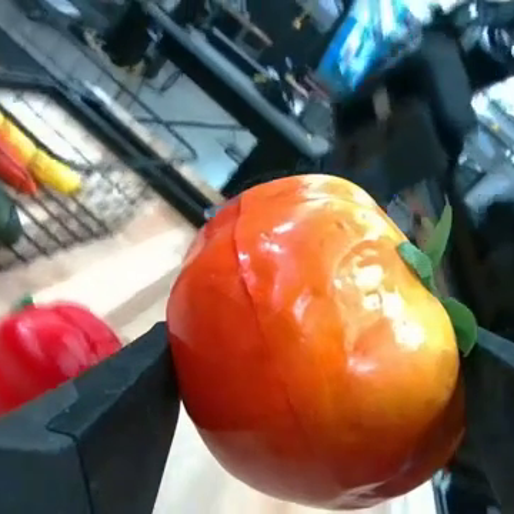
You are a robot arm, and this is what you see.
To bring the jaws onto the orange-red tomato located at [311, 330] vertically in the wrist view, the gripper should travel 17 millimeters up.
By my estimate, the orange-red tomato located at [311, 330] is 80 millimeters from the camera.
With respect to the gripper tips, the lateral displacement of the red pepper located at [52, 340] is 134 millimeters to the left.
